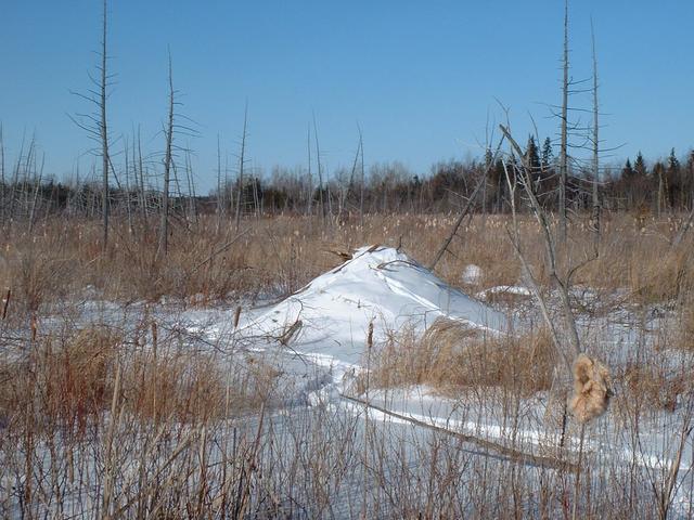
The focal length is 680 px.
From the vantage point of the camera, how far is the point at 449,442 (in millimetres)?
2812

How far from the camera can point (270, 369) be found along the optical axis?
3.72 m

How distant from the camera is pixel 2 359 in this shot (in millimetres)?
3492

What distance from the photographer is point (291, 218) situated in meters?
14.2

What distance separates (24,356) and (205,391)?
1073 millimetres

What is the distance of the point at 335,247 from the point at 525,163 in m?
4.38

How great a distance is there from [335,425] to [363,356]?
1.61 meters

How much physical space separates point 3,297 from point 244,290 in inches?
97.6

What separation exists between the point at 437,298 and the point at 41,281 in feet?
11.5

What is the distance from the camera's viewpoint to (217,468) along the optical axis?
2523mm

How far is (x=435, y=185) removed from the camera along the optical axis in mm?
28875

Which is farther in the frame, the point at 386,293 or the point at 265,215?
the point at 265,215

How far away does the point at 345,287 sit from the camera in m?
5.77

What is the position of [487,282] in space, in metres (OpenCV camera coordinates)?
(1.67, 0.27, 8.12)

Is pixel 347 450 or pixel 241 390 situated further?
pixel 241 390

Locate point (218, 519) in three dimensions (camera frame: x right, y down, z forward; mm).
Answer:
(-388, 785, 2057)

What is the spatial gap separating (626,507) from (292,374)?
2.40 metres

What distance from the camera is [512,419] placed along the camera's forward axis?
3186mm

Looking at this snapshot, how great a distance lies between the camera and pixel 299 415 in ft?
10.7

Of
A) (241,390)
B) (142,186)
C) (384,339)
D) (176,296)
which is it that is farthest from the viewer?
(142,186)

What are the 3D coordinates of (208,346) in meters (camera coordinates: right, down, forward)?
(-0.97, 0.61, 4.79)

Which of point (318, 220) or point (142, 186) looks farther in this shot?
point (318, 220)

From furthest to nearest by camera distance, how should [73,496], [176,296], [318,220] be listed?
[318,220], [176,296], [73,496]
